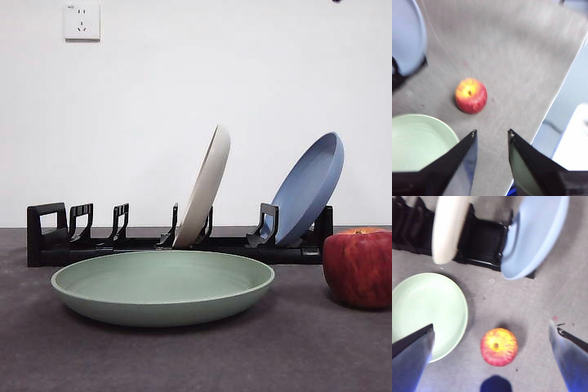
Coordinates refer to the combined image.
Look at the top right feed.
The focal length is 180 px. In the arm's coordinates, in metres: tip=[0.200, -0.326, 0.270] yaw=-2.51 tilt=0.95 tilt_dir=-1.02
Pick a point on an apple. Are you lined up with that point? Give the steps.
Apple: pixel (471, 95)
Spot straight below the gripper: (477, 189)
Gap right in the picture: about -0.024 m
Gap up in the picture: about 0.165 m
Picture right, in the arm's axes = (cos(yaw), sin(yaw)) = (cos(-2.51), sin(-2.51)) = (-0.807, -0.590)
Picture up, in the arm's axes = (-sin(yaw), cos(yaw)) = (0.590, -0.807)
Move = gap right * picture right + gap up * picture up = -0.024 * (-0.807, -0.590) + 0.165 * (0.590, -0.807) = (0.117, -0.119) m
Target = tip + move = (0.200, -0.326) + (0.117, -0.119) = (0.317, -0.445) m
Distance to move = sqrt(0.117^2 + (-0.119)^2) = 0.167 m
Lined up (within 0.02 m)? 0.167 >= 0.02, so no
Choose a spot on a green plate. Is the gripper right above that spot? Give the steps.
Green plate: pixel (404, 143)
Spot straight below the gripper: (477, 189)
Gap right in the picture: about -0.150 m
Gap up in the picture: about 0.080 m
Picture right, in the arm's axes = (cos(yaw), sin(yaw)) = (cos(-2.51), sin(-2.51)) = (-0.807, -0.590)
Picture up, in the arm's axes = (-sin(yaw), cos(yaw)) = (0.590, -0.807)
Move = gap right * picture right + gap up * picture up = -0.150 * (-0.807, -0.590) + 0.080 * (0.590, -0.807) = (0.168, 0.024) m
Target = tip + move = (0.200, -0.326) + (0.168, 0.024) = (0.368, -0.302) m
Distance to move = sqrt(0.168^2 + 0.024^2) = 0.170 m
Lined up (within 0.02 m)? 0.170 >= 0.02, so no
